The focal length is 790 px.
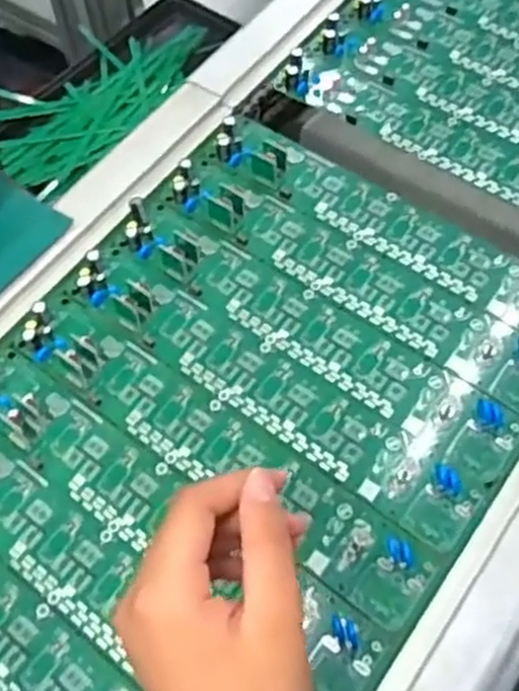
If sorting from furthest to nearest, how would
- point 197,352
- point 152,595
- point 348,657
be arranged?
point 197,352 → point 348,657 → point 152,595

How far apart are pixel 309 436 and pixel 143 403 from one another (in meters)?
0.099

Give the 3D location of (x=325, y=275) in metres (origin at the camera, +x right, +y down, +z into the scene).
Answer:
(0.042, -0.046, 0.507)

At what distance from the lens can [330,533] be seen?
42.6 centimetres

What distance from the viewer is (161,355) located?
47.9 centimetres

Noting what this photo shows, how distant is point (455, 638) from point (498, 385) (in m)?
0.149

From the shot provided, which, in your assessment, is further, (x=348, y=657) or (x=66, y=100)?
(x=66, y=100)

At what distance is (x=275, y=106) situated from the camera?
2.025ft

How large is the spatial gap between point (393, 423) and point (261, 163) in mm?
210

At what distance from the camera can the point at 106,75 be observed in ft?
2.355

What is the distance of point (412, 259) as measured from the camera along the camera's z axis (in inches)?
20.10

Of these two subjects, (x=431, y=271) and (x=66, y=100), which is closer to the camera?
(x=431, y=271)

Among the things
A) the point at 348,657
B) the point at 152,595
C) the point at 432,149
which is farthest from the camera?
the point at 432,149

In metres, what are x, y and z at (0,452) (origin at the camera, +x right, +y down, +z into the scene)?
(-0.151, 0.062, 0.452)

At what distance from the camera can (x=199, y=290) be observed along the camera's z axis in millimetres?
500

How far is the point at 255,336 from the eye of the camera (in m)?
0.485

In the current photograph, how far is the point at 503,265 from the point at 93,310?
0.262m

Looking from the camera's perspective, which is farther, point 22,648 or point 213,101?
point 213,101

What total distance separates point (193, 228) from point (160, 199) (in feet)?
0.104

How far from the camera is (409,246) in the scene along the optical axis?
516 mm

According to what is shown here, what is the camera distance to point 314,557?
1.375 feet

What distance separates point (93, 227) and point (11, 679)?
0.278 meters

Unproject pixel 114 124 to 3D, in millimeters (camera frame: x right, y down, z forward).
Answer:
(-129, -196, 679)
